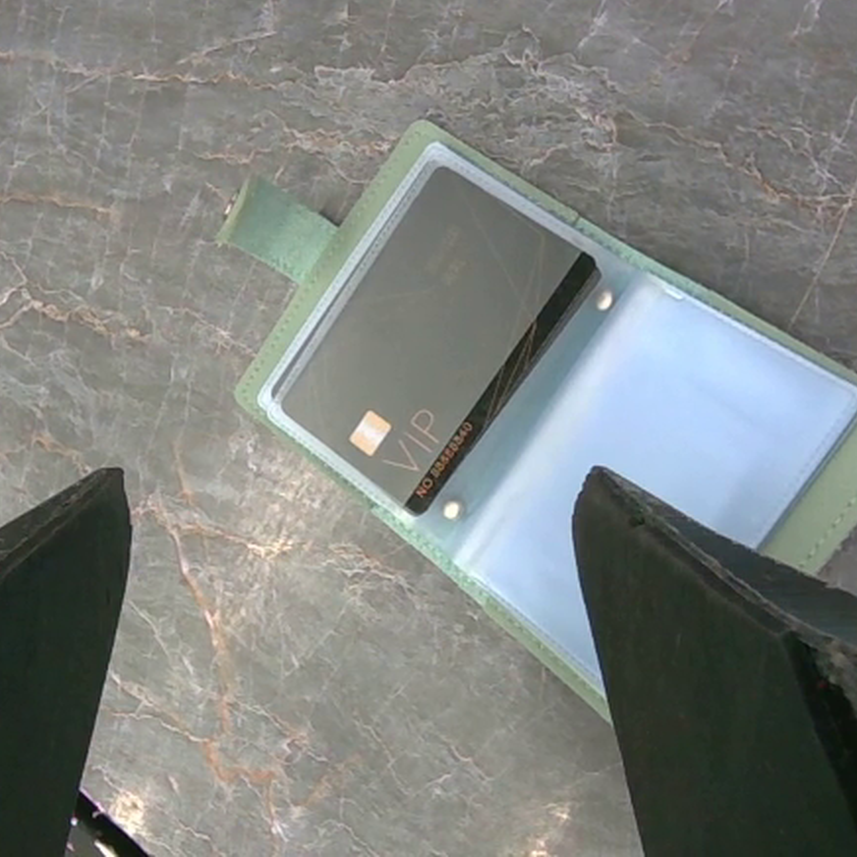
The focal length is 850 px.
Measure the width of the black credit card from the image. 5.5 centimetres.
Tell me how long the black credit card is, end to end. 8.4 centimetres.
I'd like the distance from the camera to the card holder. 20.6 centimetres.
